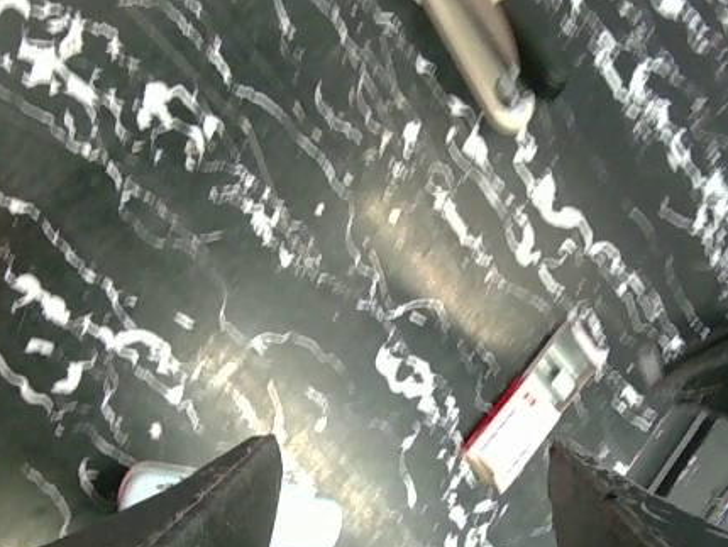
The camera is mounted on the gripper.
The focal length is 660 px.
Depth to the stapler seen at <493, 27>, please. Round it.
Approx. 16 inches
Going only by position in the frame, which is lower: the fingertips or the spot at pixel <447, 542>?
The spot at pixel <447, 542>
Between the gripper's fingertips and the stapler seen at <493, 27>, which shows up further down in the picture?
The gripper's fingertips
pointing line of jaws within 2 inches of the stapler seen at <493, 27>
No
